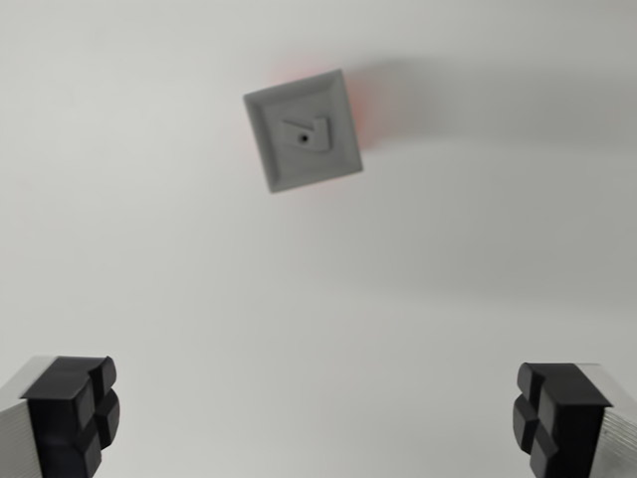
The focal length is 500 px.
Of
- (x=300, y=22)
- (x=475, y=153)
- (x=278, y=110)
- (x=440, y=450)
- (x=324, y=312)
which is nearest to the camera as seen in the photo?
(x=278, y=110)

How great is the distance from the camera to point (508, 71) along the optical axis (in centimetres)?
36.2

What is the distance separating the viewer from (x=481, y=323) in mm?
421

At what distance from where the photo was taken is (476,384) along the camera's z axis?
17.29 inches

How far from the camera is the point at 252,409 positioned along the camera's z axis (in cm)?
44.5

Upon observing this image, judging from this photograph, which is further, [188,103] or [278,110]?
[188,103]

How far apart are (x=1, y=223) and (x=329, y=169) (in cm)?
27.9

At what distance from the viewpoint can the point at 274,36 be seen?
0.354 metres

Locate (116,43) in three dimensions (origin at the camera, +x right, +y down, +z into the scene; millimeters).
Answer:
(-147, -138, 355)

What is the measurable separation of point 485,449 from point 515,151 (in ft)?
0.879

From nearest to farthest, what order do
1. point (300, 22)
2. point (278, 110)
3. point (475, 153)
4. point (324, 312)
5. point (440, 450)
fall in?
point (278, 110) → point (300, 22) → point (475, 153) → point (324, 312) → point (440, 450)

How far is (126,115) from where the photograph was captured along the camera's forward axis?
370 mm

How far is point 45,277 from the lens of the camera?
407 mm

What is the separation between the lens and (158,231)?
0.396m

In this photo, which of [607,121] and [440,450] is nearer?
[607,121]

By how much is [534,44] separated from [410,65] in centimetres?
8.8

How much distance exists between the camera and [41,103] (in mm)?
368

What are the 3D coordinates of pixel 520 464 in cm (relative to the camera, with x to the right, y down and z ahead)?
(17.7, 20.5, 46.4)

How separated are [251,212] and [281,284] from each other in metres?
0.064

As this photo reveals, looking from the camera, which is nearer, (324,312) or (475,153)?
(475,153)

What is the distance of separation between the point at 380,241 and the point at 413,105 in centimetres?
10.6

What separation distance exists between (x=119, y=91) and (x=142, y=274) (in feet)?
0.463

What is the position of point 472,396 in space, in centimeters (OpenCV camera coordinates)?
(12.7, 13.7, 44.3)
